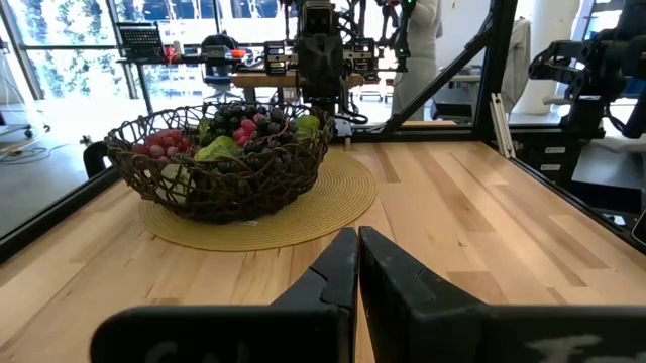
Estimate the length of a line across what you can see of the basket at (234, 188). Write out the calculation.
Physical span ≈ 25.4 cm
Opposite edges: (110, 160), (318, 165)
Span in pixels = √((318 - 110)² + (165 - 160)²) = 208 px
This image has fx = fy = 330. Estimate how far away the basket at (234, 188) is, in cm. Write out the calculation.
Depth = focal length × physical span / span in pixels = 330 × 25.4 / 208 = 40.3 cm
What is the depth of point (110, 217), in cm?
45.4
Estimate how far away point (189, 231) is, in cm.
41.9
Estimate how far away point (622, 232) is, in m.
0.40
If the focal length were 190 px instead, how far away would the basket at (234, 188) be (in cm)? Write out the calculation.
Depth = focal length × physical span / span in pixels = 190 × 25.4 / 208 = 23.2 cm
